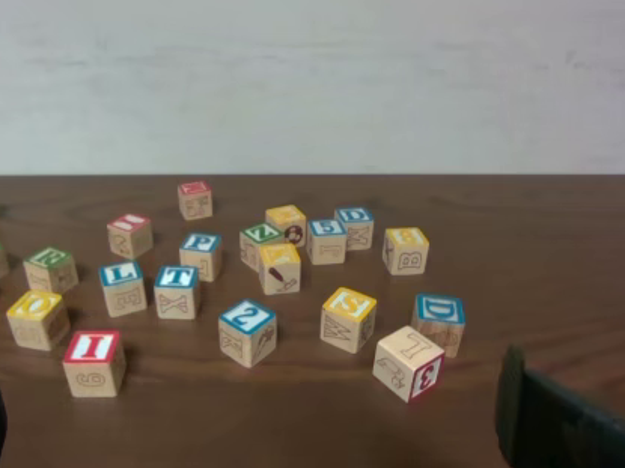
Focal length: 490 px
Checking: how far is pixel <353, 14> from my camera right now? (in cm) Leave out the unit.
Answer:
54.3
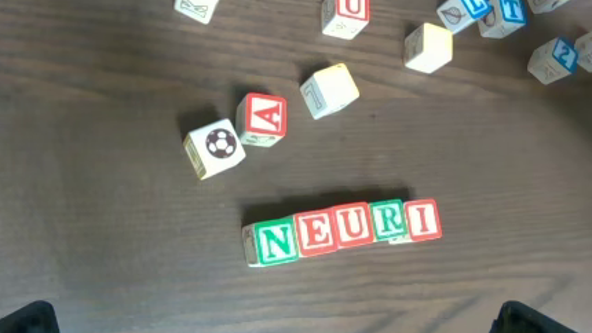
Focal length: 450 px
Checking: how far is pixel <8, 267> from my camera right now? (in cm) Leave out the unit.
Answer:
26.3
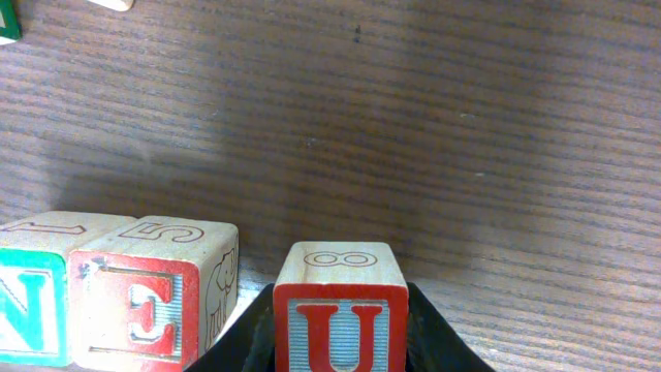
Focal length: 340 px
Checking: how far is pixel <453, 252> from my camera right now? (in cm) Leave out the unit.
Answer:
10.3
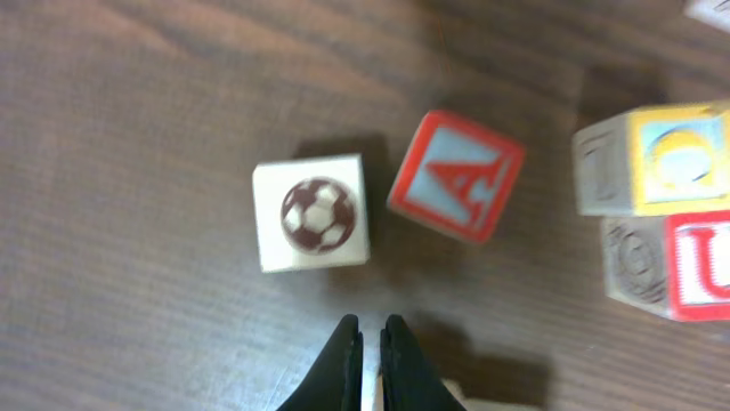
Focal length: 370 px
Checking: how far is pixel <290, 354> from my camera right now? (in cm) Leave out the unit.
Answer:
13.4
